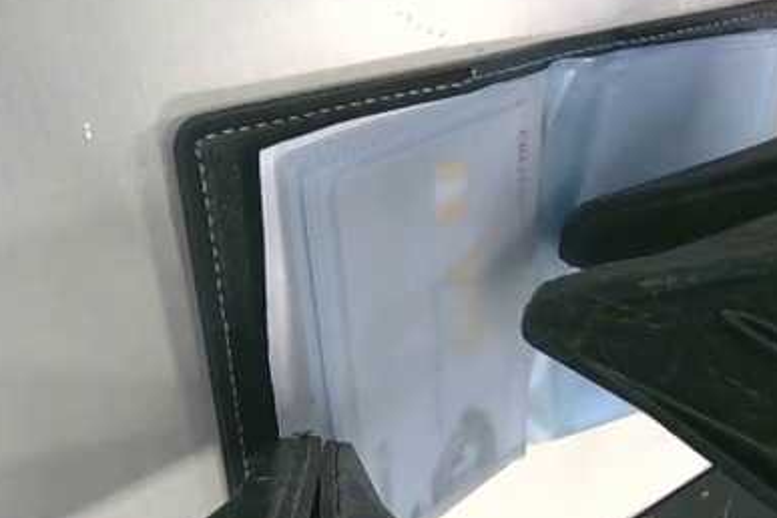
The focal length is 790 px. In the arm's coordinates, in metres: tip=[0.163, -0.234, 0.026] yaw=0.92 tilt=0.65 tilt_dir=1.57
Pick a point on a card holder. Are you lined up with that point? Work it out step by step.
Card holder: at (221, 143)
Going straight down, the gripper lands at: (274, 413)
Error right in the image ≈ -0.007 m
Error up in the image ≈ 0.055 m
Image right, in the arm's axes = (cos(yaw), sin(yaw)) = (cos(0.92), sin(0.92)) = (0.606, 0.796)
Image up, in the arm's axes = (-sin(yaw), cos(yaw)) = (-0.796, 0.606)
Move = error right * image right + error up * image up = -0.007 * (0.606, 0.796) + 0.055 * (-0.796, 0.606) = (-0.048, 0.028) m
New position = tip + move = (0.163, -0.234) + (-0.048, 0.028) = (0.115, -0.206) m
Length of the move = sqrt((-0.048)^2 + 0.028^2) = 0.056 m
Lined up (within 0.02 m)? 0.056 >= 0.02, so no
